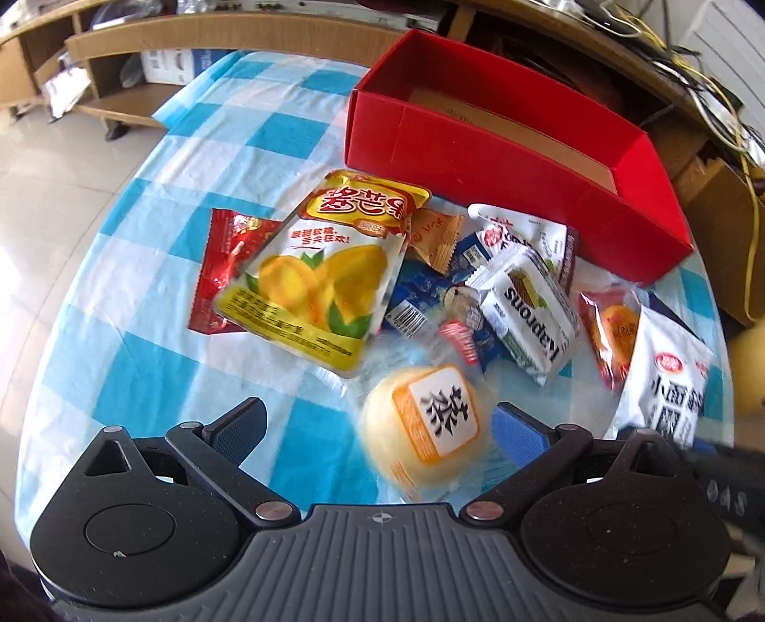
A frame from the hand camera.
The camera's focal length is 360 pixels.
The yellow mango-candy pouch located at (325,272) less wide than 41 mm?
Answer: No
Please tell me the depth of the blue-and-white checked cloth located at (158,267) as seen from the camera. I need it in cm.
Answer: I'd estimate 18.9 cm.
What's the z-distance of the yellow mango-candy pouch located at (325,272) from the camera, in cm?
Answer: It's 16.6 cm away.
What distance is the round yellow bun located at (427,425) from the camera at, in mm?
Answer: The camera is 137 mm from the round yellow bun located at (427,425).
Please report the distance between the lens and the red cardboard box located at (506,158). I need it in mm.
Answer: It's about 206 mm away.
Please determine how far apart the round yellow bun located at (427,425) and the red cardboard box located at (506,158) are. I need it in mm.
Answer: That's roughly 174 mm.
